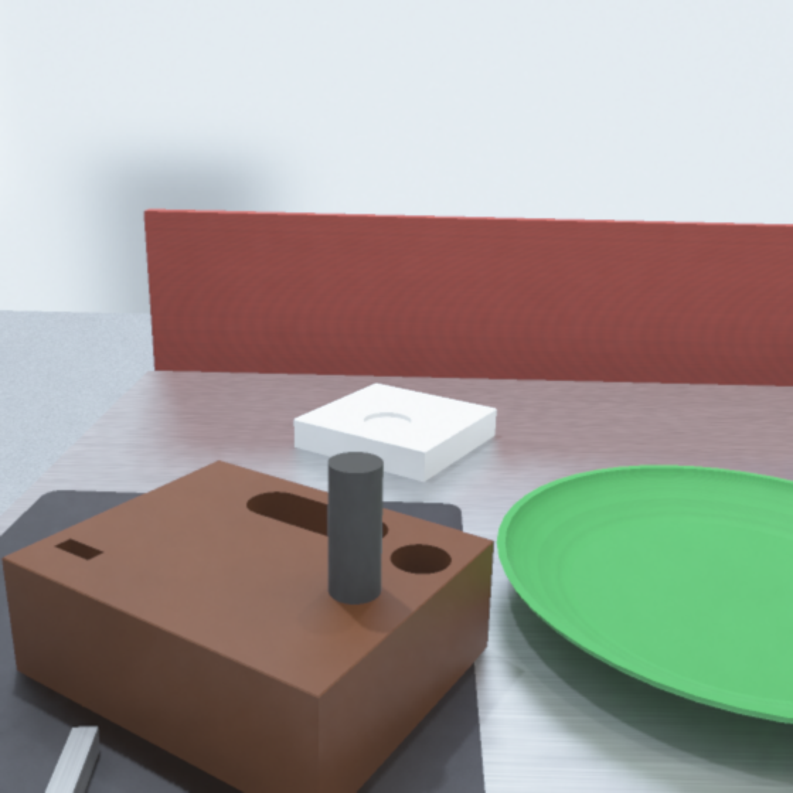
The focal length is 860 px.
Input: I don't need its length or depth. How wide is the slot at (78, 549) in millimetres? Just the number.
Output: 9
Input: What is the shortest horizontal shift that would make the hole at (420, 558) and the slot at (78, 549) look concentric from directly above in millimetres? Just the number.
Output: 146
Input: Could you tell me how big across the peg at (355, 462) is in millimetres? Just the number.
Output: 21
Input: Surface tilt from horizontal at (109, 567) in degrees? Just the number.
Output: 0
